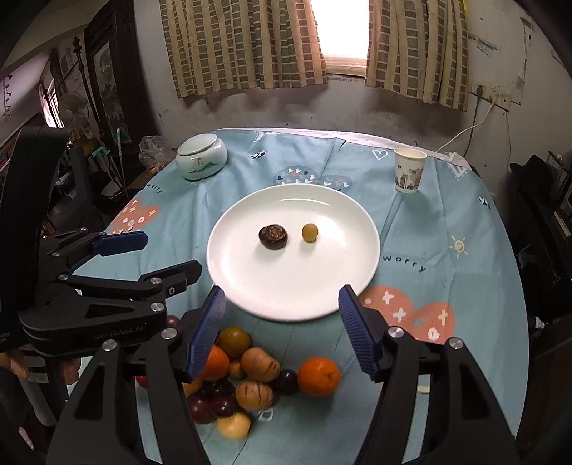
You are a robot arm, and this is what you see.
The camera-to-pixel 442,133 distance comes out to 31.1 inches.
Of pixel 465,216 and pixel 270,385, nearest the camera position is pixel 270,385.
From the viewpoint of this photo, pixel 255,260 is 13.0 inches away.
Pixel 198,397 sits 7.0 inches from the camera.
